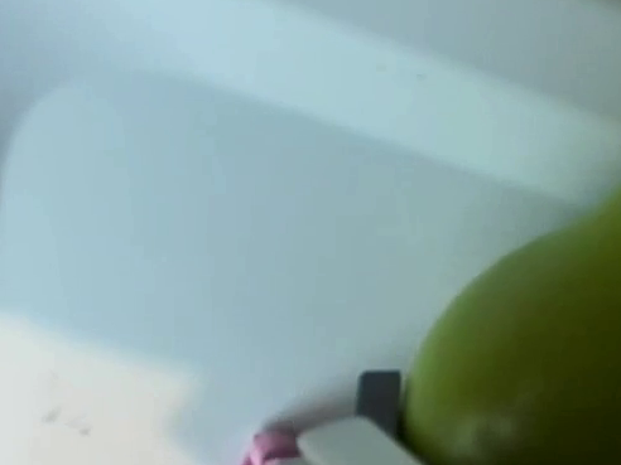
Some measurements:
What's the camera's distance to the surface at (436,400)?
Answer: Looks like 5.1 inches.
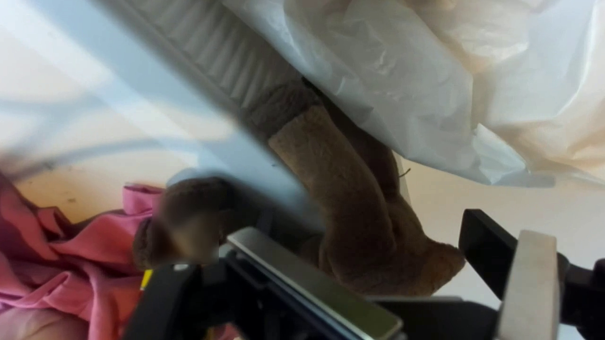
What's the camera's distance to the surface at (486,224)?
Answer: Looks like 5.6 inches.
